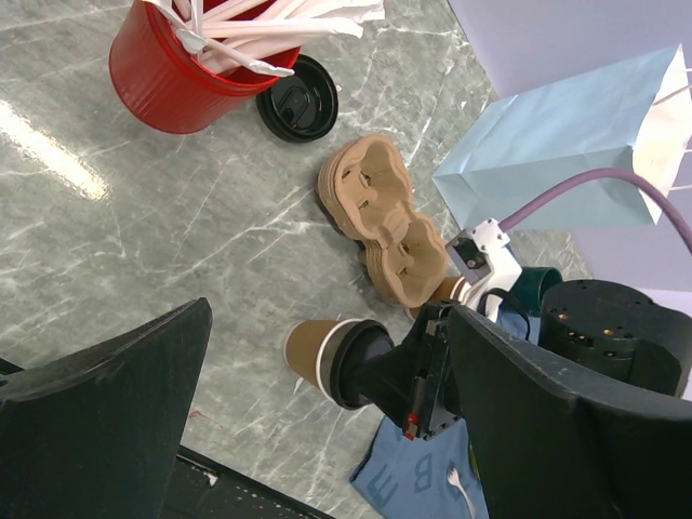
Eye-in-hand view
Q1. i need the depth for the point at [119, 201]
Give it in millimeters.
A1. 379

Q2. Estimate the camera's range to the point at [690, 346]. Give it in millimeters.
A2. 201

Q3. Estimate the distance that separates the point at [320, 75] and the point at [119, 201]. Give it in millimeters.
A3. 248

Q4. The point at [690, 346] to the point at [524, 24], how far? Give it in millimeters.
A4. 597

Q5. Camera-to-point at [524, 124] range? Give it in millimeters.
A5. 591

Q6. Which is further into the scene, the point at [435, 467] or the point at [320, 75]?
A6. point at [435, 467]

